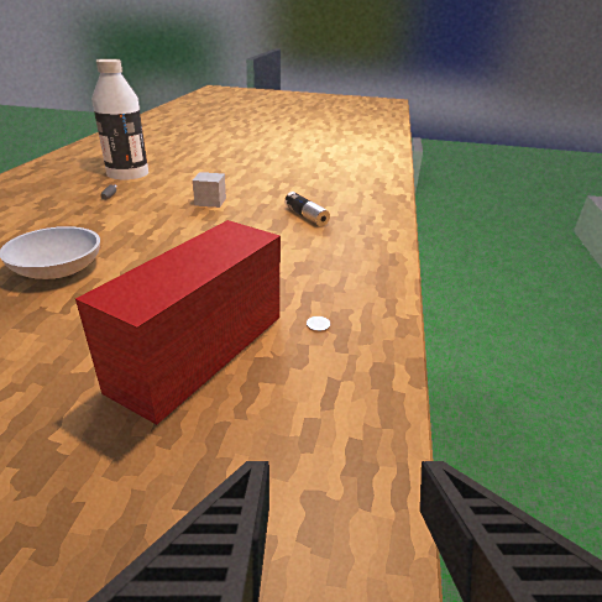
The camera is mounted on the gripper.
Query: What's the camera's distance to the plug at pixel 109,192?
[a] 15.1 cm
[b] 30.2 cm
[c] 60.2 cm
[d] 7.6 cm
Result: [c]
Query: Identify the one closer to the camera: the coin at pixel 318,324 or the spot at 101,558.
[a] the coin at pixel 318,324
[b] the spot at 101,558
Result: [b]
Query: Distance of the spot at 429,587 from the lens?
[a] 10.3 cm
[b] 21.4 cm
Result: [b]
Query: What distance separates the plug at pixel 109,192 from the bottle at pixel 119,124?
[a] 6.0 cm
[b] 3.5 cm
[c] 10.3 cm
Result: [c]
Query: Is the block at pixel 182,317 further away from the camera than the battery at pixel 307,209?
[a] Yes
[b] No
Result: [b]
